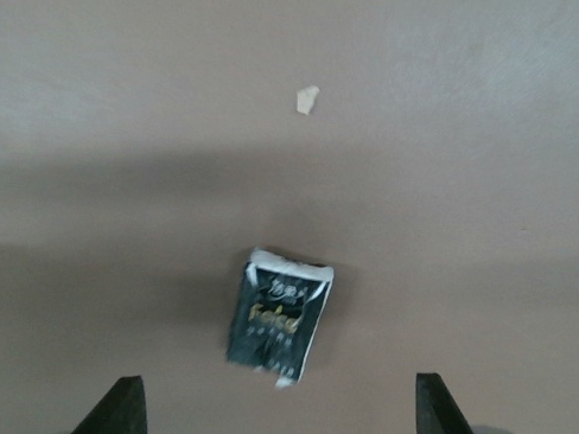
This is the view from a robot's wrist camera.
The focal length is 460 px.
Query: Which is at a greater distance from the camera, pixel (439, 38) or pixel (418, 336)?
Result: Pixel (418, 336) sits farther back.
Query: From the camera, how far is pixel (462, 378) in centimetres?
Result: Depth: 30.5 cm.
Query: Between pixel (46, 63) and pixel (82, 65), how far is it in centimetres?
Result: 2.3 cm or so.
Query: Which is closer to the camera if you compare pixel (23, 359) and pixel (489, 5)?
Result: Pixel (489, 5) is in front.
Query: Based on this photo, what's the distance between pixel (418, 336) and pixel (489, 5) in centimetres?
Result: Close to 20.8 cm.
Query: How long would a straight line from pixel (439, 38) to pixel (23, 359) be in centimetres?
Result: Around 36.3 cm, point to point.
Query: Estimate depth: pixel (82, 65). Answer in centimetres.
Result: About 29.2 cm.
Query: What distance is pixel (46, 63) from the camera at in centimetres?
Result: That's 29.4 cm.
